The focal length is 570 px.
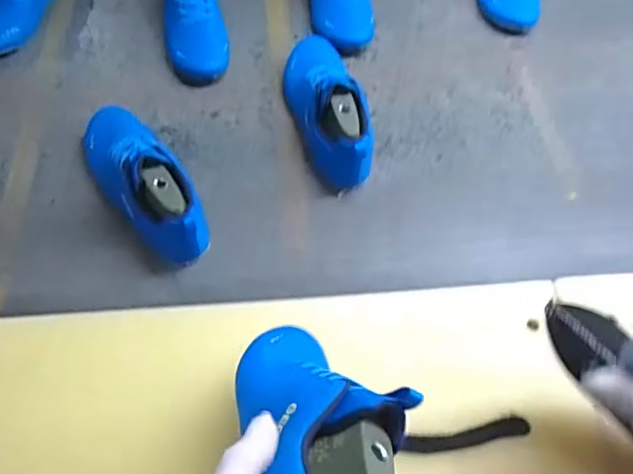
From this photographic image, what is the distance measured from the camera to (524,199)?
717 mm

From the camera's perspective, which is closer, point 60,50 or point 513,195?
point 513,195

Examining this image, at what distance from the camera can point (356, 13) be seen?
0.886 meters

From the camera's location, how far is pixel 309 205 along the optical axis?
2.364ft

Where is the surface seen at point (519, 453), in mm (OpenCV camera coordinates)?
(179, 191, 501)

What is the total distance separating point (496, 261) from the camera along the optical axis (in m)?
0.668

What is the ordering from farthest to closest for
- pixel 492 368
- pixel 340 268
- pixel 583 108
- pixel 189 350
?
pixel 583 108 > pixel 340 268 > pixel 189 350 > pixel 492 368

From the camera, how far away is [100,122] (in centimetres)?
75.3

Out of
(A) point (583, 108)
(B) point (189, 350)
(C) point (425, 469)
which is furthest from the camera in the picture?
(A) point (583, 108)

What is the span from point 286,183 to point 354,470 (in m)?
0.467

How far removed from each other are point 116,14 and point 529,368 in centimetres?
85.5

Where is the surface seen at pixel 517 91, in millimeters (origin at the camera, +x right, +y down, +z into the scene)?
(295, -214, 836)

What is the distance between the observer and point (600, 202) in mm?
705

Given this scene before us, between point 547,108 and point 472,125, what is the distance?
0.119 meters

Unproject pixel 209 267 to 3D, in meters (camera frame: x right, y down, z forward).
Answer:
(-0.126, 0.036, 0.672)

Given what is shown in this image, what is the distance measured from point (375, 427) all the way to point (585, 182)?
53.1cm

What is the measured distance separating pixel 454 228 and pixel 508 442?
0.272m

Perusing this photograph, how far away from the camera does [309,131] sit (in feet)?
2.423

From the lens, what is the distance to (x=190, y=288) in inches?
25.86

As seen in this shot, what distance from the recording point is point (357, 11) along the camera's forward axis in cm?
88.7

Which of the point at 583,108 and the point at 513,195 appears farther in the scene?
the point at 583,108

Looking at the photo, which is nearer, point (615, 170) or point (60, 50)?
point (615, 170)

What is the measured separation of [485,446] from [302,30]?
27.10 inches
